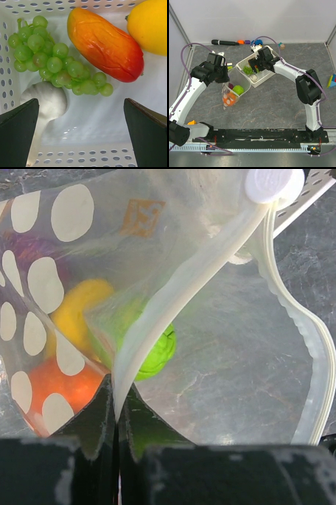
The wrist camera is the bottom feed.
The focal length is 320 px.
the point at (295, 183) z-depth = 10.5 centimeters
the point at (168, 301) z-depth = 10.6 centimeters
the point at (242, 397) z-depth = 43.8 centimeters
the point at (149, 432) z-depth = 8.1 centimeters
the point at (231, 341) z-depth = 40.9 centimeters
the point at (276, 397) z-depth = 46.2 centimeters
